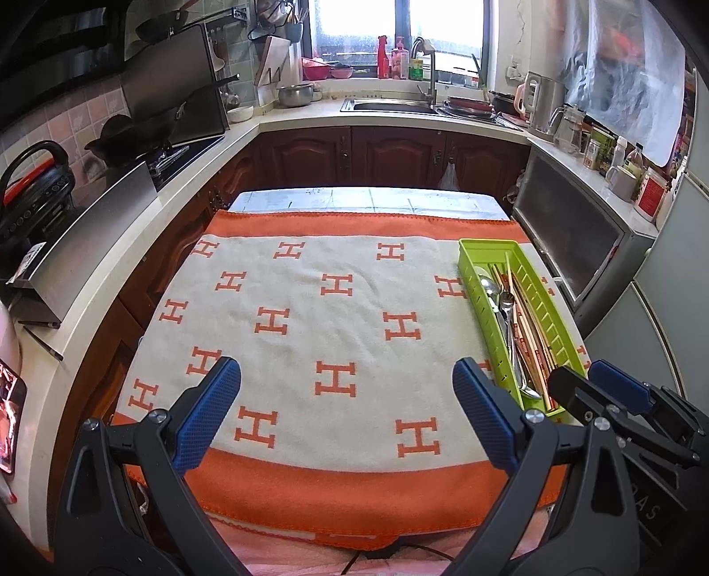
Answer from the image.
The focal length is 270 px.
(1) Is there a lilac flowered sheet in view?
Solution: No
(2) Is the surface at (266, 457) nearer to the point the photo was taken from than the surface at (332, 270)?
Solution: Yes
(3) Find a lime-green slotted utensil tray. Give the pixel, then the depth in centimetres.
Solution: (477, 248), 40.2 cm
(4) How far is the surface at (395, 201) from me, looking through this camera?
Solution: 56.8 cm
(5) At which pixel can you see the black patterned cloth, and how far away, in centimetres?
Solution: Not in the image
